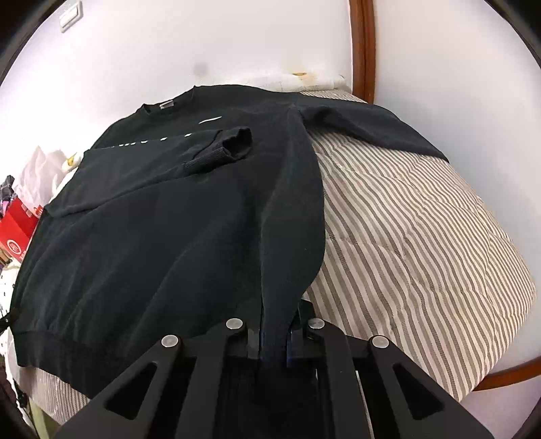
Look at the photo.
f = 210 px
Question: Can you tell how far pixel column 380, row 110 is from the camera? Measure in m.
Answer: Pixel column 380, row 110 sits about 0.274 meters away.

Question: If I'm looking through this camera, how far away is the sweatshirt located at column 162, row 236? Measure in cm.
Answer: About 16.7 centimeters.

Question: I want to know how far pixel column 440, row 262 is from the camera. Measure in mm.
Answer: About 139 millimeters.

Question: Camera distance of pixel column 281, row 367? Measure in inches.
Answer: Pixel column 281, row 367 sits about 3.9 inches away.

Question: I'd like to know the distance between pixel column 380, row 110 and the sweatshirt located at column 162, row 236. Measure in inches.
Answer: About 14.1 inches, straight-line.

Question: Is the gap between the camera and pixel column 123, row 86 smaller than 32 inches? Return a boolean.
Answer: True

